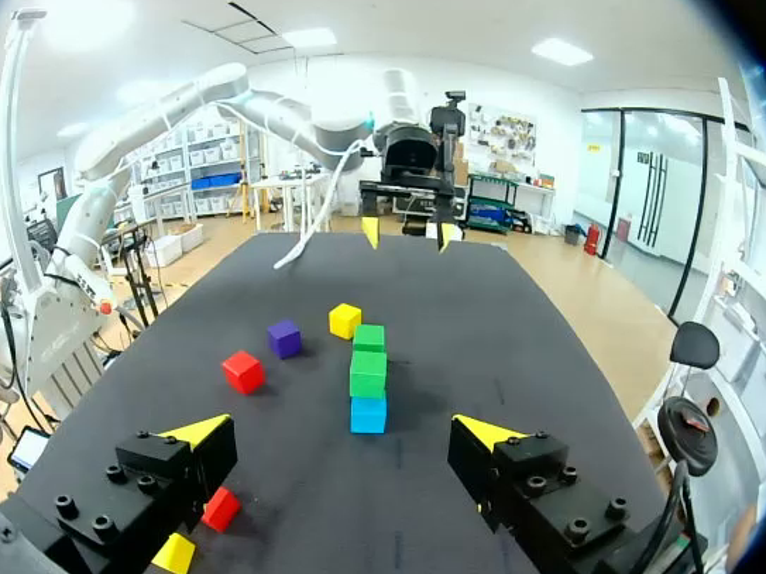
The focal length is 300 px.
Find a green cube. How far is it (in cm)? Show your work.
Position in the image: (367, 364)
Endpoints: (368, 351), (368, 397)
Span in pixels = 397 - 351 = 46 px
Physical span ~ 3.9 cm
Distance = focal length * physical span / span in pixels = 300 * 3.9 / 46 = 25.4 cm
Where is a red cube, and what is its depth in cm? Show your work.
Position in the image: (241, 368)
Endpoints: (233, 356), (255, 388)
Span in pixels = sqrt((255 - 233)**2 + (388 - 356)**2) = 39 px
Physical span ~ 4.0 cm
Distance = focal length * physical span / span in pixels = 300 * 4.0 / 39 = 30.8 cm
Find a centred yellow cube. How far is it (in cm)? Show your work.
Position in the image: (346, 318)
Endpoints: (344, 303), (344, 339)
Span in pixels = 339 - 303 = 36 px
Physical span ~ 4.5 cm
Distance = focal length * physical span / span in pixels = 300 * 4.5 / 36 = 37.5 cm
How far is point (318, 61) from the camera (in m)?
3.152
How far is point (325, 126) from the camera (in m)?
0.445
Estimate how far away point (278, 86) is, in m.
3.378
